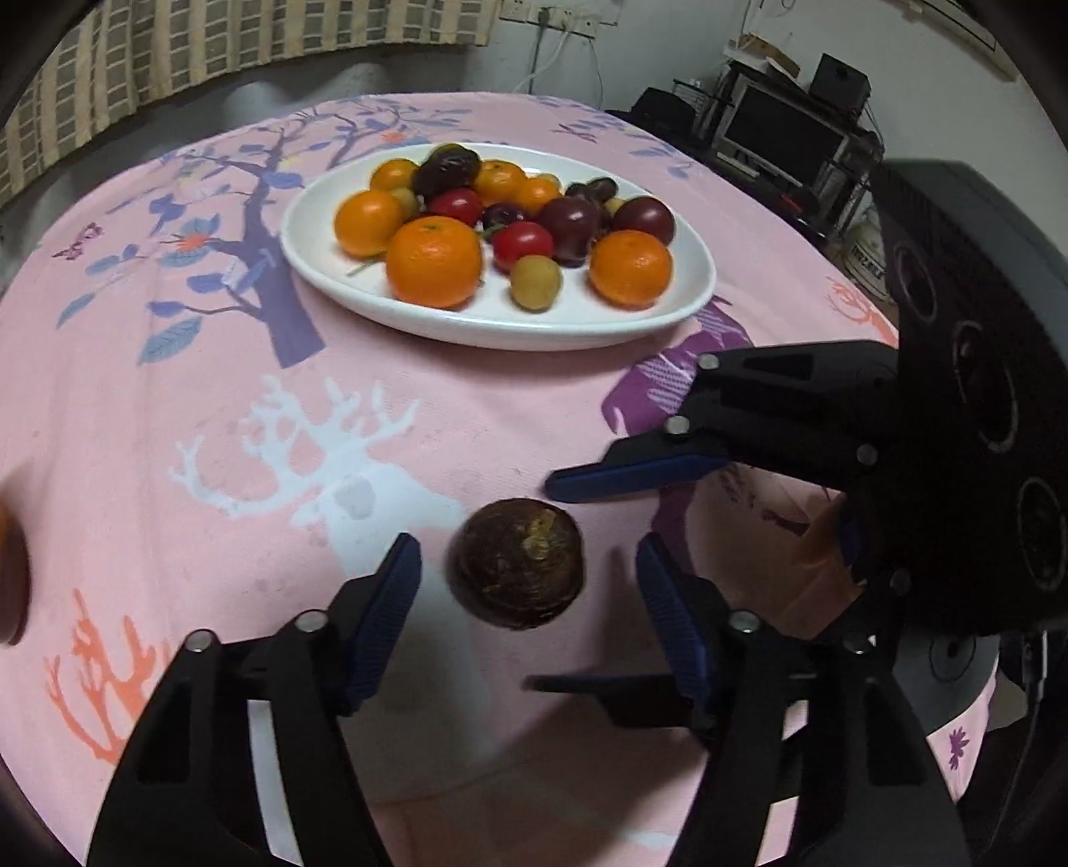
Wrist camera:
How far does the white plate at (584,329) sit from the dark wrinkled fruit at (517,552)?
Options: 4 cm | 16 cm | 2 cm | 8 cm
8 cm

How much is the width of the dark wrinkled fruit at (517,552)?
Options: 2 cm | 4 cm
4 cm

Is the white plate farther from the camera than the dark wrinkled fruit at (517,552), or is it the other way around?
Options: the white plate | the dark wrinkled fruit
the white plate

